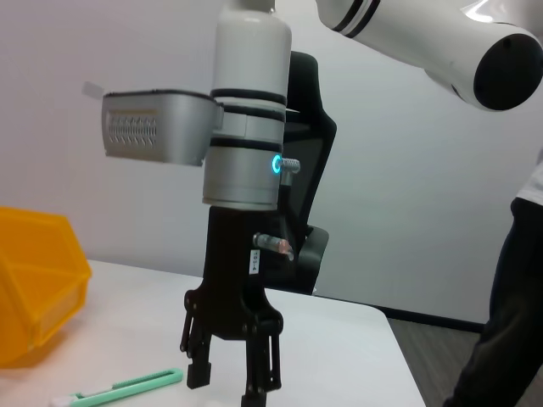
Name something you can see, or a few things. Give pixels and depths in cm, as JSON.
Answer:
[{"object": "art knife", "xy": [127, 386], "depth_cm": 45.9}]

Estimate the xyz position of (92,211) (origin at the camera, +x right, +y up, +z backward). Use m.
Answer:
(-0.269, -0.010, -0.806)

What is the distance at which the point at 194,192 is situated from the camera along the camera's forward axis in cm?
81.2

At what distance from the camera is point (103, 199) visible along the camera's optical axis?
803 mm

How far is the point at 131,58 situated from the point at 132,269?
12.38 inches

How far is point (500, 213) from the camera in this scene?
271.1 cm

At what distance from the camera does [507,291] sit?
1353mm

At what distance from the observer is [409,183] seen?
2640 mm

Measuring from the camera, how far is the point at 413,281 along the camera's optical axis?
2766 millimetres

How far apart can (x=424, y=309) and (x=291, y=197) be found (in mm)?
1484

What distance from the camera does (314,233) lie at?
1.461 m

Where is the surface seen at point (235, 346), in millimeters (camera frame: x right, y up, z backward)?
(-34, -158, -580)

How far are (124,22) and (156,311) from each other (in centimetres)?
41.9

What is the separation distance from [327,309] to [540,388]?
6.406 feet

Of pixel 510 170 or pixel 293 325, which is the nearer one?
pixel 293 325

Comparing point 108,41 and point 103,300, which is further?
point 108,41

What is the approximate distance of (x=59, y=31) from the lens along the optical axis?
29.60 inches

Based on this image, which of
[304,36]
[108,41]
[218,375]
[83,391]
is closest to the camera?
[83,391]
